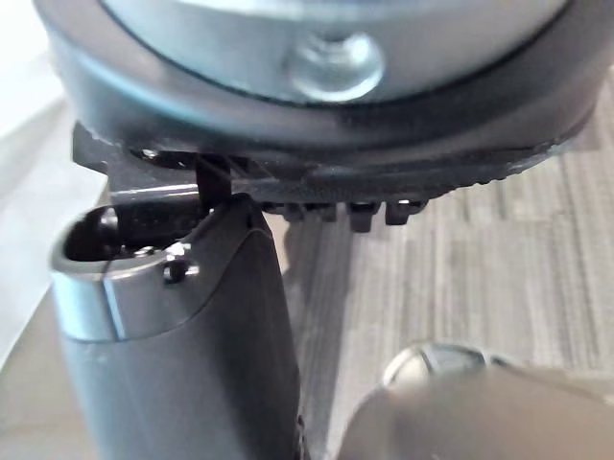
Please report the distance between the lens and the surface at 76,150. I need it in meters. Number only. 0.06
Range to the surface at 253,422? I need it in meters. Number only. 0.06
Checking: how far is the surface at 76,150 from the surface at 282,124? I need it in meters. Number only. 0.05
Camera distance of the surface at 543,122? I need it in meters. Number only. 0.05
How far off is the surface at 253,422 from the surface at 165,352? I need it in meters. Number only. 0.03
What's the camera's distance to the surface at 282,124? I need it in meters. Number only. 0.05
